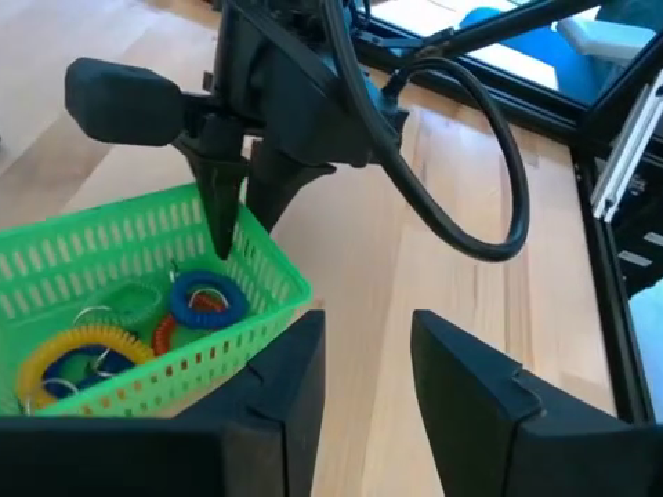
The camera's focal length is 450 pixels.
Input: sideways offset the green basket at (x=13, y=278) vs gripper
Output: 0.170 m left.
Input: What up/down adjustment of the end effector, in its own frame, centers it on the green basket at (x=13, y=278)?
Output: 0.034 m down.
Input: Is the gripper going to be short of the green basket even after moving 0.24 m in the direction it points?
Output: No.
